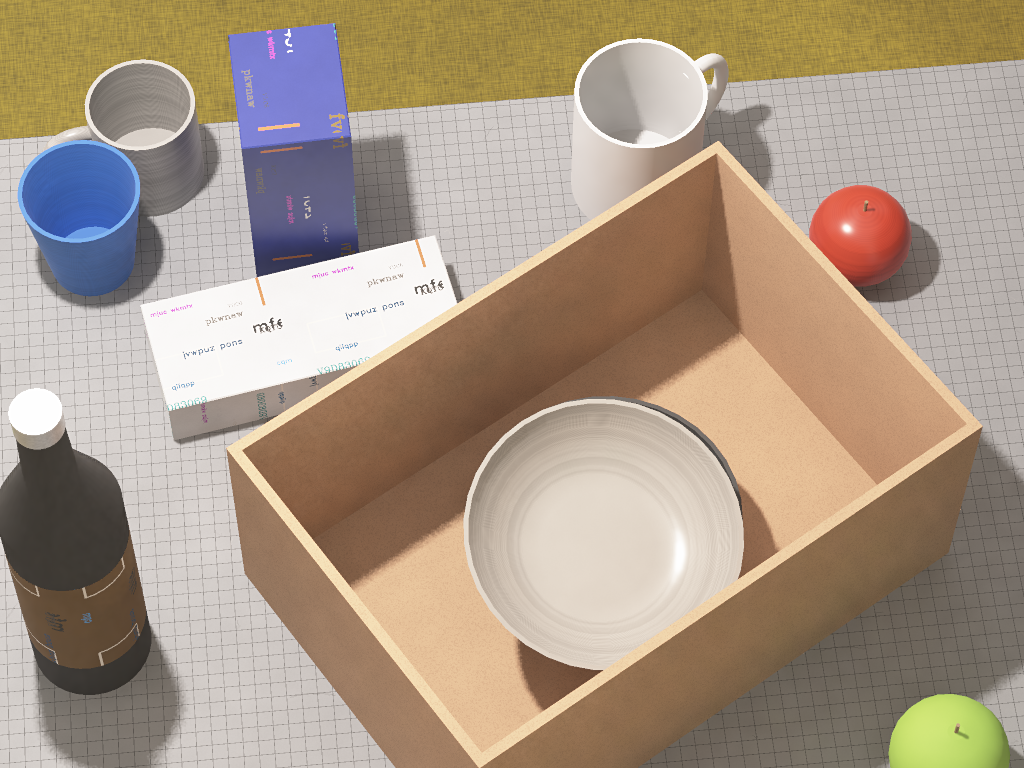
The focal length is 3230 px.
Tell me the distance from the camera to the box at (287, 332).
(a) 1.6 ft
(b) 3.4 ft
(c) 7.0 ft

c

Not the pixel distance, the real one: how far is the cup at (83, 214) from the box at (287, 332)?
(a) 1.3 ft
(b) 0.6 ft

b

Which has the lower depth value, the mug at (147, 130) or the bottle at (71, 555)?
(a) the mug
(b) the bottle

b

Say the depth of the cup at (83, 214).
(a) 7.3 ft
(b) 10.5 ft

a

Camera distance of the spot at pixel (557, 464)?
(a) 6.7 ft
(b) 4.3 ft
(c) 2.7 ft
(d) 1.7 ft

a

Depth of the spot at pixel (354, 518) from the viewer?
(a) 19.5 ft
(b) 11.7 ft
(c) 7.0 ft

c

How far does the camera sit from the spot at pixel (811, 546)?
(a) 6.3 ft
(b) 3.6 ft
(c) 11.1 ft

a

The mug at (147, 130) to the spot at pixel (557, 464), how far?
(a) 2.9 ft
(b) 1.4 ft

b

